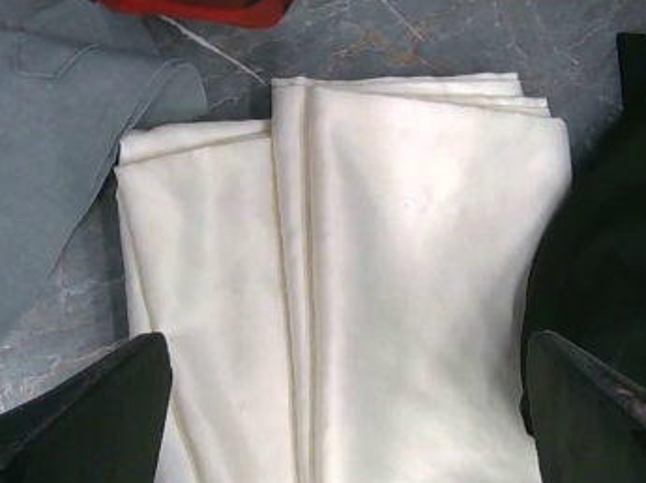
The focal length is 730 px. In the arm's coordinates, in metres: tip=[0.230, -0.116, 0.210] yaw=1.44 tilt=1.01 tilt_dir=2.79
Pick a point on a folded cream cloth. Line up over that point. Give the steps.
Folded cream cloth: at (345, 289)
Going straight down, the gripper lands at: (212, 331)
Gap right in the image ≈ 0.060 m
Gap up in the image ≈ 0.018 m
Image right, in the arm's axes = (cos(yaw), sin(yaw)) = (cos(1.44), sin(1.44)) = (0.130, 0.991)
Image up, in the arm's axes = (-sin(yaw), cos(yaw)) = (-0.991, 0.130)
Move = gap right × image right + gap up × image up = 0.060 × (0.130, 0.991) + 0.018 × (-0.991, 0.130) = (-0.010, 0.062) m
New position = tip + move = (0.230, -0.116) + (-0.010, 0.062) = (0.220, -0.054) m
Length of the move = √((-0.010)² + 0.062²) = 0.063 m
Lined up before moving (within 0.02 m)? 0.063 ≥ 0.02, so no
